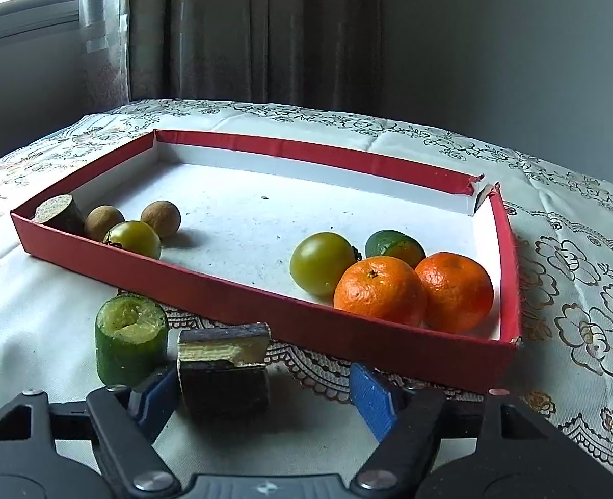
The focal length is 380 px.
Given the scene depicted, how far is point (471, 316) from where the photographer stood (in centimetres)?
17.4

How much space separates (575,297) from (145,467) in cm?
28.1

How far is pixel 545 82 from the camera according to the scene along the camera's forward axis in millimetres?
836

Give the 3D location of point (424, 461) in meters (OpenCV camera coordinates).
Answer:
(0.024, 0.040, 0.063)

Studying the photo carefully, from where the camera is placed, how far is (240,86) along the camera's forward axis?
33.30 inches

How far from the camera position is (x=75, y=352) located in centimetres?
16.0

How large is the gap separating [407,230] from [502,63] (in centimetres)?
96.2

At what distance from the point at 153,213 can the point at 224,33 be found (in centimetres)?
70.4

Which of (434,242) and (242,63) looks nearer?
(434,242)

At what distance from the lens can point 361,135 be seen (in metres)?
0.467

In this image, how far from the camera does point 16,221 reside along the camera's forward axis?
20.5cm

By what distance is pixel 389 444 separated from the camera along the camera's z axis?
0.067 m

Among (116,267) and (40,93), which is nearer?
(116,267)

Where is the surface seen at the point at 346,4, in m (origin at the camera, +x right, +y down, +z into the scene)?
(0.144, -0.758, 1.004)

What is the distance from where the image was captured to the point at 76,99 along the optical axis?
726mm

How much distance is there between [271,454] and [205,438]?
1.06 inches

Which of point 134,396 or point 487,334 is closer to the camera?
point 134,396

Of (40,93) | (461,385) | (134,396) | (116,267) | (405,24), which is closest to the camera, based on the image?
(134,396)

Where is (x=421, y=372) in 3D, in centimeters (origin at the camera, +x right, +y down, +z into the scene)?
(5.2, 5.4, 16.0)

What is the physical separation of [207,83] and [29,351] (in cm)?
74.7

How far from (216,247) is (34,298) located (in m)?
0.122

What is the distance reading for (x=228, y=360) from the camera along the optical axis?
0.427 feet

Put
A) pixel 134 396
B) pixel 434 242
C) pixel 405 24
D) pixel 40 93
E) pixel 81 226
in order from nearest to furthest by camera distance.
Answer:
pixel 134 396, pixel 81 226, pixel 434 242, pixel 40 93, pixel 405 24
